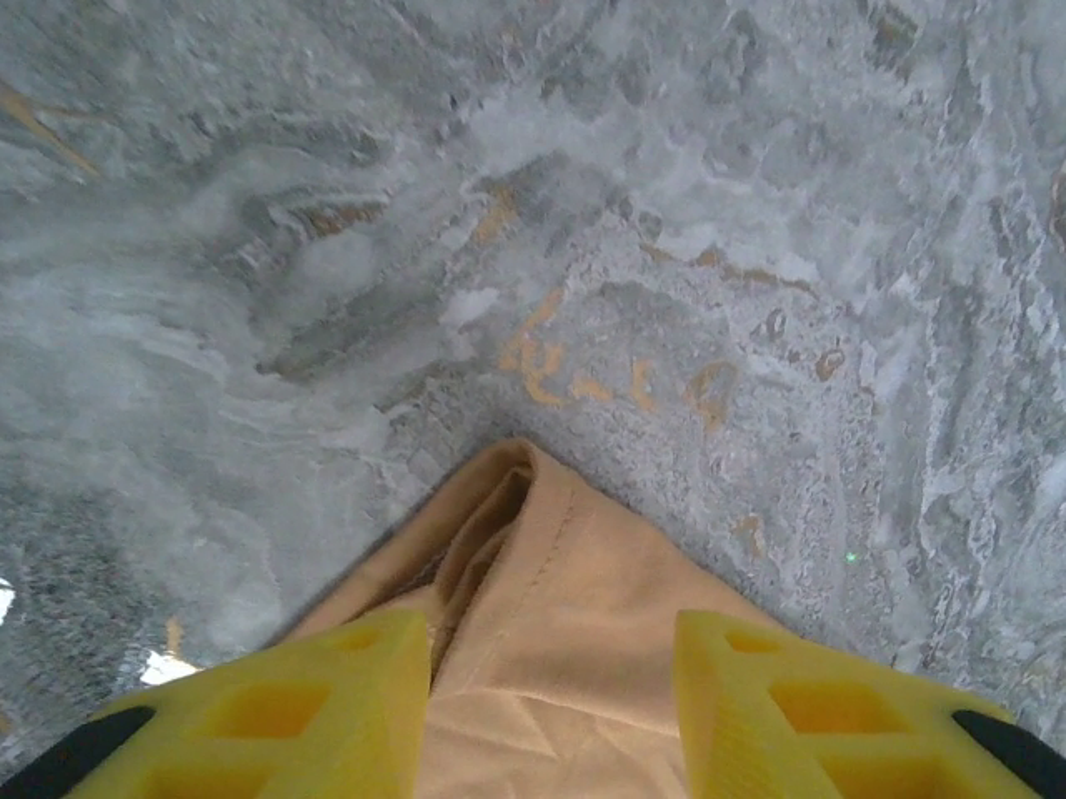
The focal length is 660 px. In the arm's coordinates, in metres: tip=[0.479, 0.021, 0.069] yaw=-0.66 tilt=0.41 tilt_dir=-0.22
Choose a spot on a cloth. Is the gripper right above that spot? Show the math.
Cloth: pixel (550, 591)
Going straight down, the gripper lands at: (470, 517)
Gap right in the image ≈ 0.016 m
Gap up in the image ≈ -0.019 m
Image right, in the arm's axes = (cos(yaw), sin(yaw)) = (cos(-0.66), sin(-0.66)) = (0.790, -0.613)
Image up, in the arm's axes = (-sin(yaw), cos(yaw)) = (0.613, 0.790)
Move = gap right × image right + gap up × image up = 0.016 × (0.790, -0.613) + (-0.019) × (0.613, 0.790) = (0.001, -0.025) m
Target = tip + move = (0.479, 0.021) + (0.001, -0.025) = (0.480, -0.004) m
Distance to move = √(0.001² + (-0.025)²) = 0.025 m
Lined up (within 0.02 m)? 0.025 ≥ 0.02, so no
